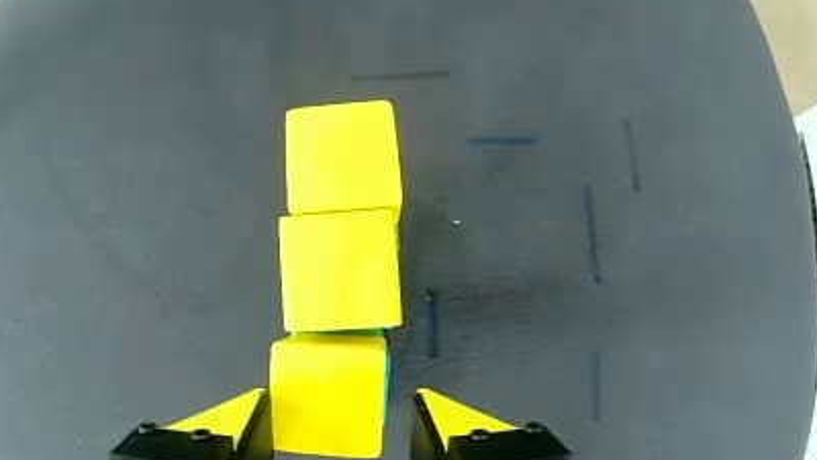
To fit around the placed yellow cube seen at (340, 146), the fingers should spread 3.0 cm.
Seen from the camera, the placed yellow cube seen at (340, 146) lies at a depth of 11.3 cm.
